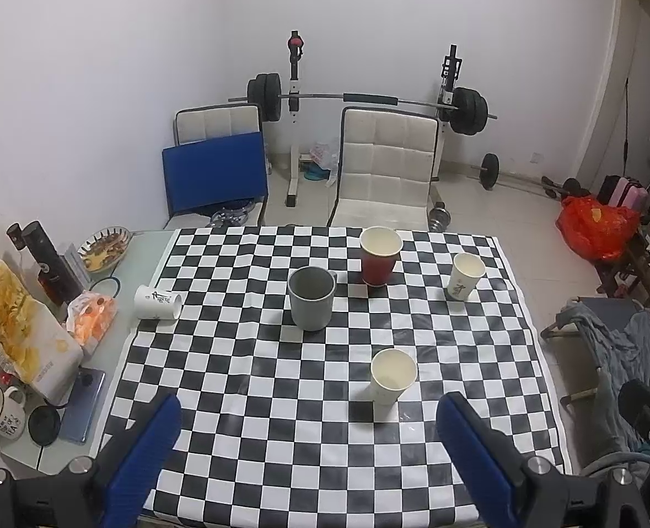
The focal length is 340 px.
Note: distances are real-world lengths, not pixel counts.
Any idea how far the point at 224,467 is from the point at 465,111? 226.3cm
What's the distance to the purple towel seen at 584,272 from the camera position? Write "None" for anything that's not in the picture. None
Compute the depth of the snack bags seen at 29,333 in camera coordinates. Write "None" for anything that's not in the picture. 46.7cm
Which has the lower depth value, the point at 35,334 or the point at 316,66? the point at 35,334
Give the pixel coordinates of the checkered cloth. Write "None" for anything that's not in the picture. 305,437
